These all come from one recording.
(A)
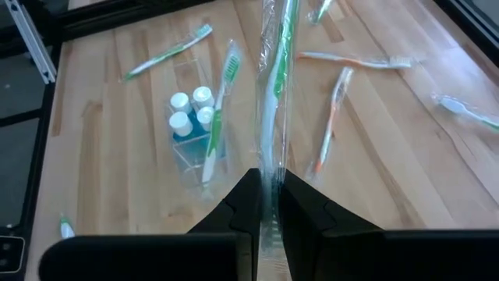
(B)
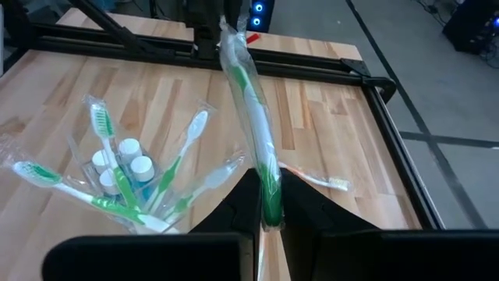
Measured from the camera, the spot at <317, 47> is 68 centimetres away.
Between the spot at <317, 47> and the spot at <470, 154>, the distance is 172 centimetres.
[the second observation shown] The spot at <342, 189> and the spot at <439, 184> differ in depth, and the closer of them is the spot at <342, 189>.
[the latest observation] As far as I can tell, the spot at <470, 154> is 171 centimetres from the camera.
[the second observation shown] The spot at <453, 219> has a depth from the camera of 137 centimetres.
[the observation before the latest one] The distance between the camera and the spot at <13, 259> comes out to 32 centimetres.
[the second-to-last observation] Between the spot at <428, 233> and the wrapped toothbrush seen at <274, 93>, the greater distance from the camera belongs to the wrapped toothbrush seen at <274, 93>.
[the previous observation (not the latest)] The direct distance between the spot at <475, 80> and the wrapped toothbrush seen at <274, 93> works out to 43 centimetres.
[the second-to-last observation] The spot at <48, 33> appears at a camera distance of 51 centimetres.
